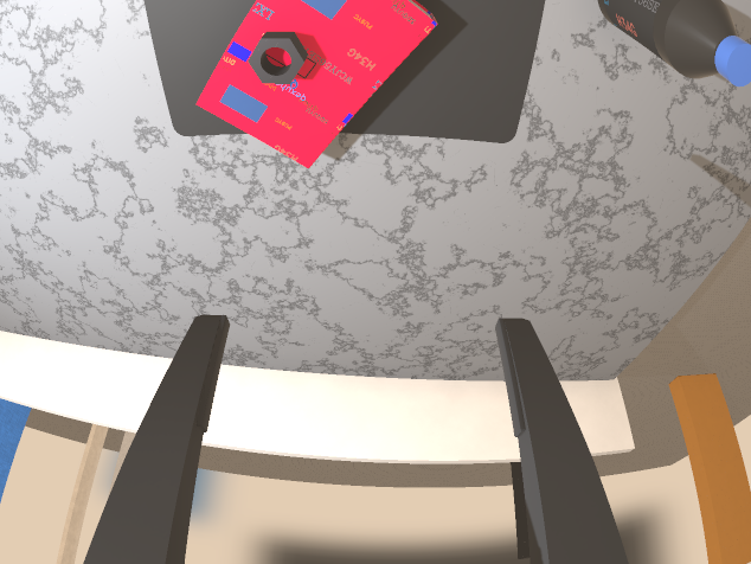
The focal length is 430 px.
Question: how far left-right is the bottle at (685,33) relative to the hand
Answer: Right: 20.6 centimeters

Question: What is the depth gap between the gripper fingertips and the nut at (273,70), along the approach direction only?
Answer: 26.2 centimeters

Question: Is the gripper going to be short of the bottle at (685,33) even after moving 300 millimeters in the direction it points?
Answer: No

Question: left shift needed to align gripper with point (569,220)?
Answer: No

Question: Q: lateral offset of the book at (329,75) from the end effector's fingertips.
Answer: Left: 2.7 centimeters

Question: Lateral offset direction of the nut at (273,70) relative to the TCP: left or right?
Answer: Left

